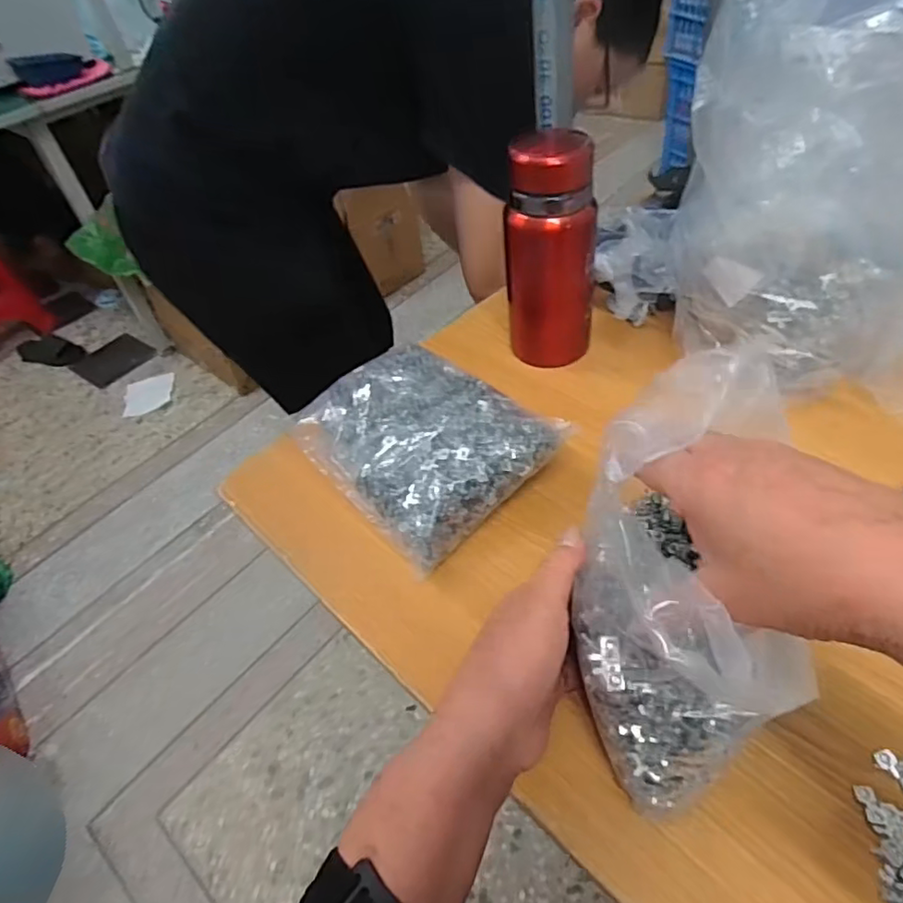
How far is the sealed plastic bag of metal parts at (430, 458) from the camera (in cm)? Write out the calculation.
Edges: (351, 372), (489, 517)
Real size ≈ 17.1 cm
Apparent size = √((489 − 351)² + (517 − 372)²) = 200 px
Focal length ≈ 600 px
Depth = focal length × real size ÷ apparent size = 600 × 17.1 ÷ 200 = 51.3 cm
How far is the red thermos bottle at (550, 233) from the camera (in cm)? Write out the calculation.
Edges: (550, 130), (550, 369)
Real size ≈ 22.4 cm
Apparent size = 369 − 130 = 239 px
Depth = focal length × real size ÷ apparent size = 600 × 22.4 ÷ 239 = 56.2 cm
